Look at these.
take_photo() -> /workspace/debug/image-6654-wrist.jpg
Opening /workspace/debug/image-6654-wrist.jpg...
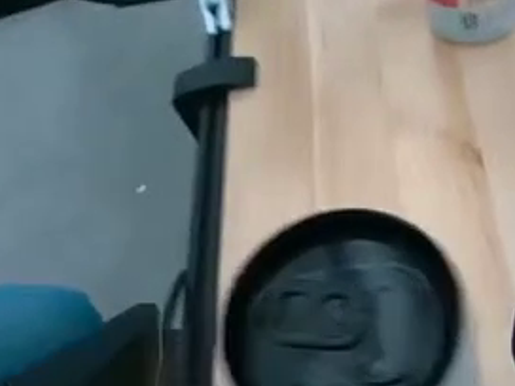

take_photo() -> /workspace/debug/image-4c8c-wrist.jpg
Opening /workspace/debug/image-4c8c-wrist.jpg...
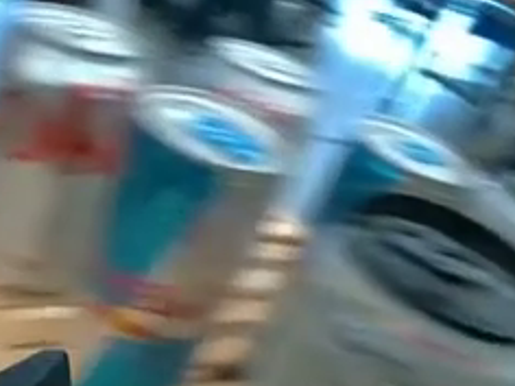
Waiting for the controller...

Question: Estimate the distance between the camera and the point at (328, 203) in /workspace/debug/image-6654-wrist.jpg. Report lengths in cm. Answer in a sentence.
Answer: From the lens, the point at (328, 203) in /workspace/debug/image-6654-wrist.jpg is about 34.0 cm away.

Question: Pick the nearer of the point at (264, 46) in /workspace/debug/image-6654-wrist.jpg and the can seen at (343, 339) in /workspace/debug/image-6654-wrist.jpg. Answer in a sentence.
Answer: Of the point at (264, 46) in /workspace/debug/image-6654-wrist.jpg and the can seen at (343, 339) in /workspace/debug/image-6654-wrist.jpg, the lower depth value goes to the can seen at (343, 339) in /workspace/debug/image-6654-wrist.jpg.

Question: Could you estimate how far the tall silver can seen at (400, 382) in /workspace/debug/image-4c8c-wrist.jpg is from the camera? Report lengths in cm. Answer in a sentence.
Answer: Seen from the camera, the tall silver can seen at (400, 382) in /workspace/debug/image-4c8c-wrist.jpg lies at a depth of 16.0 cm.

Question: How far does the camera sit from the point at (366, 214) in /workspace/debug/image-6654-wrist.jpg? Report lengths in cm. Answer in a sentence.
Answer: The point at (366, 214) in /workspace/debug/image-6654-wrist.jpg is at a depth of 14.0 cm.

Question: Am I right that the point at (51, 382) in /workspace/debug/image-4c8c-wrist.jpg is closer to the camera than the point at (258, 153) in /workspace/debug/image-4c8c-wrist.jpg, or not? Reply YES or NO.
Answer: YES.

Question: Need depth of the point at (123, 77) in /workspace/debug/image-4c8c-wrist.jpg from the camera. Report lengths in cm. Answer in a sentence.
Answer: Seen from the camera, the point at (123, 77) in /workspace/debug/image-4c8c-wrist.jpg lies at a depth of 29.5 cm.

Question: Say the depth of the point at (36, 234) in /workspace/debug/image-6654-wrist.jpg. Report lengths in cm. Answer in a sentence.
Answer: The scene depth at the point at (36, 234) in /workspace/debug/image-6654-wrist.jpg is 159.7 cm.

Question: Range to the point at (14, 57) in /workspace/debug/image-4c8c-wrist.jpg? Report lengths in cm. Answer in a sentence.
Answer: The z-distance from the camera to the point at (14, 57) in /workspace/debug/image-4c8c-wrist.jpg is 28.8 cm.

